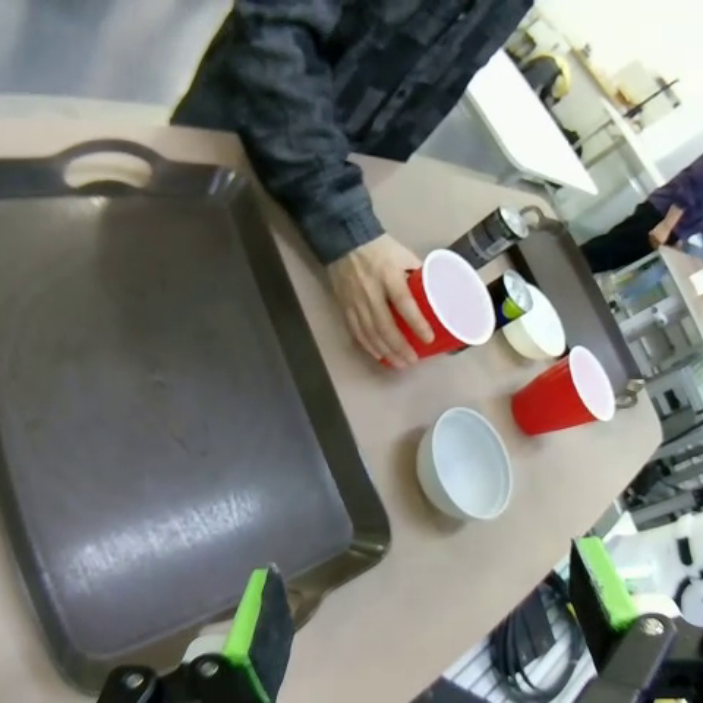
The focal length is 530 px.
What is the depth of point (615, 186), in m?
3.950
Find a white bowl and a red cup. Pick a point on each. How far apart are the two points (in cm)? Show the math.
White bowl: at (465, 467), depth ~ 57.9 cm
Red cup: at (448, 289), depth ~ 53.4 cm
Offset in the image plane ~ 19.3 cm
Depth offset = 57.9 - 53.4 = 4.5 cm
Distance = sqrt(offset in the image plane**2 + depth offset**2) = sqrt(19.3**2 + 4.5**2) = 19.8 cm
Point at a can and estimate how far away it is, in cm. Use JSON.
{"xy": [500, 230], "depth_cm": 64.5}
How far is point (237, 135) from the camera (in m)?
0.535
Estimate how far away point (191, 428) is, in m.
0.374
